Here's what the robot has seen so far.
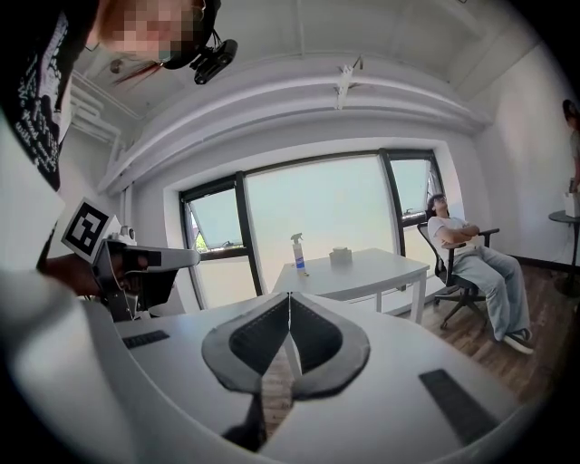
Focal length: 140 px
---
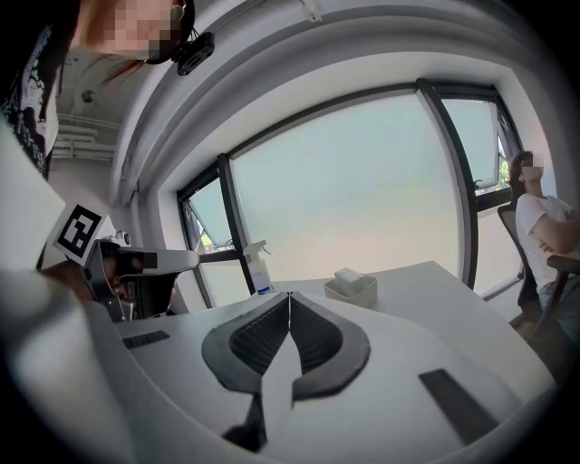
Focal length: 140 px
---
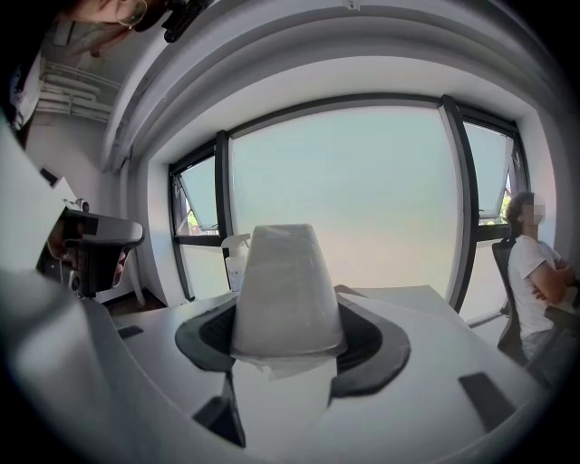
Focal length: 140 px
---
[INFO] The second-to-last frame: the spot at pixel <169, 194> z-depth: 134.1 cm
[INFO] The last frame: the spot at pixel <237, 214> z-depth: 103.7 cm
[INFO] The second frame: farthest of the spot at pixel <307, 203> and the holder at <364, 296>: The spot at pixel <307, 203>
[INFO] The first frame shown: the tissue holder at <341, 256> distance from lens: 88.5 cm
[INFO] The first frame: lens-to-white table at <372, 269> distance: 66.0 cm
